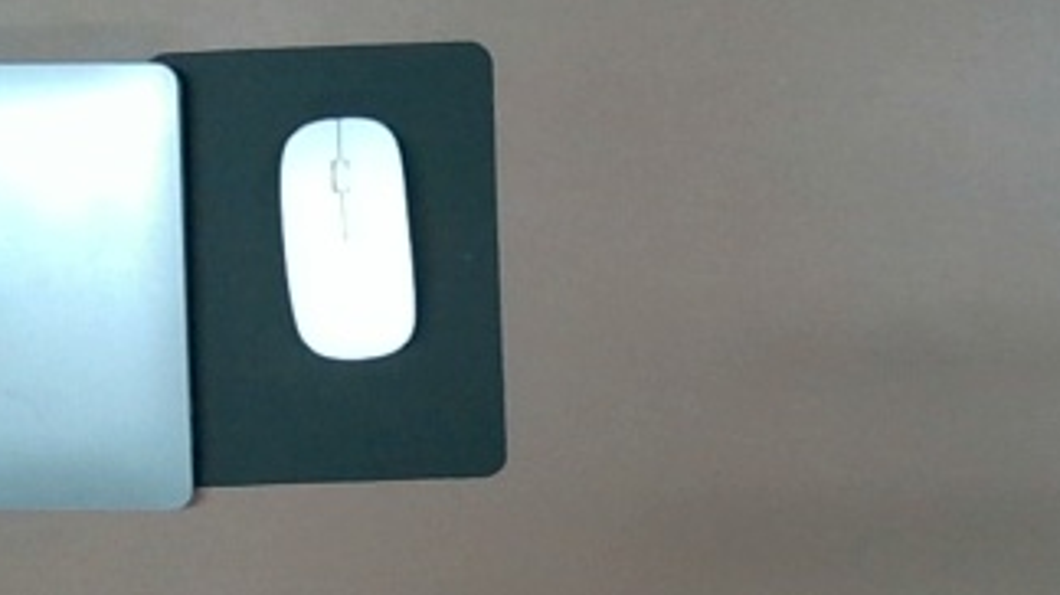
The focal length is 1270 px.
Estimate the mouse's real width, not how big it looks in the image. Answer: My estimate is 61mm.
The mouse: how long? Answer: About 115mm, I think.
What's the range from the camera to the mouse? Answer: Around 601mm.
